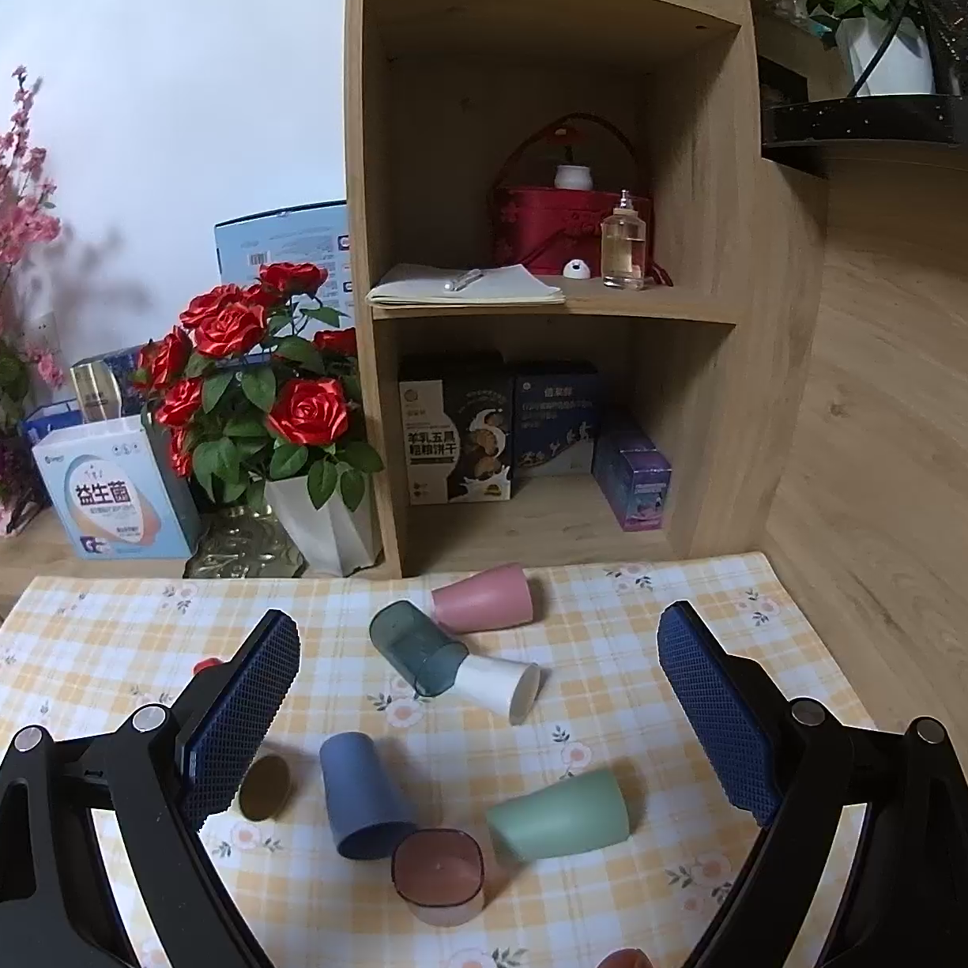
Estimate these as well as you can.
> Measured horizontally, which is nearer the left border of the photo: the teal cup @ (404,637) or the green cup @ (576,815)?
the teal cup
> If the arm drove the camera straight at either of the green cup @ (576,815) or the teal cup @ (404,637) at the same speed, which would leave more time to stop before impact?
the teal cup
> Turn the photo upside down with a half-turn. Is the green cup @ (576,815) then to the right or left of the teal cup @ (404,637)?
left
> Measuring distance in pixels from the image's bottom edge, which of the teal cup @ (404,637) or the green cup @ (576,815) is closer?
the green cup
